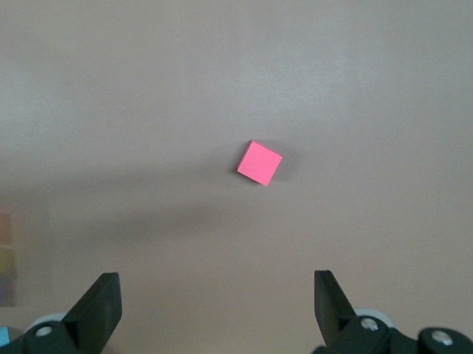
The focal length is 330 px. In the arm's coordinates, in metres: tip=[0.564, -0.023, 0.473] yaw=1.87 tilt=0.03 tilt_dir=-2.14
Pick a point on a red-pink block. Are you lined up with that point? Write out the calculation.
Red-pink block: pixel (259, 163)
Going straight down, the gripper lands at: (236, 164)
Gap right in the picture ~ 0.042 m
Gap up in the picture ~ 0.007 m
Picture right, in the arm's axes = (cos(yaw), sin(yaw)) = (cos(1.87), sin(1.87)) = (-0.295, 0.956)
Picture up, in the arm's axes = (-sin(yaw), cos(yaw)) = (-0.956, -0.295)
Move = gap right * picture right + gap up * picture up = 0.042 * (-0.295, 0.956) + 0.007 * (-0.956, -0.295) = (-0.019, 0.038) m
Goal = tip + move = (0.564, -0.023) + (-0.019, 0.038) = (0.545, 0.015) m
Length of the move = sqrt((-0.019)**2 + 0.038**2) = 0.042 m
Lined up (within 0.02 m)? 0.042 >= 0.02, so no
